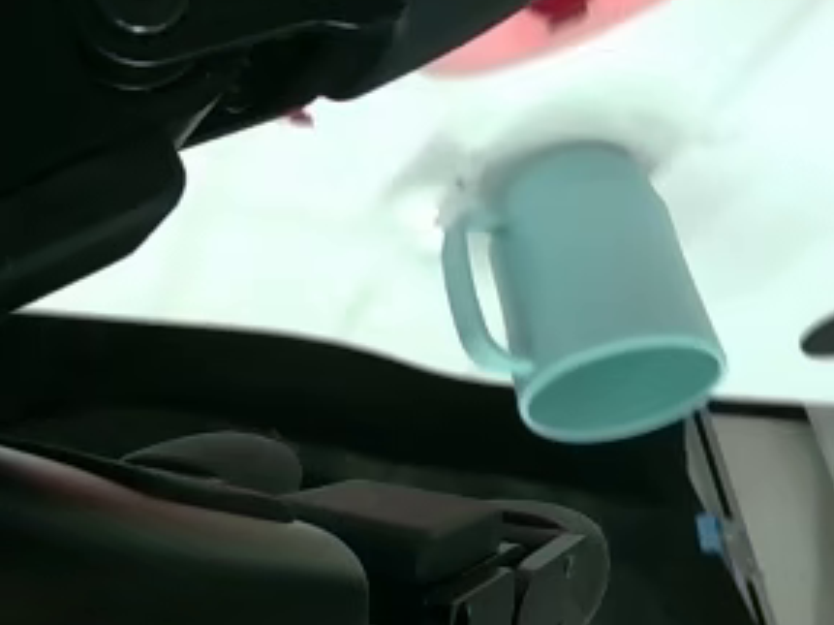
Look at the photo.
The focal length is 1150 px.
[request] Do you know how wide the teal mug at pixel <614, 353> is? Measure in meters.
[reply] Approximately 0.091 m.
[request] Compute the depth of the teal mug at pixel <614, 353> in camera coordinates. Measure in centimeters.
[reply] Approximately 42.6 cm.
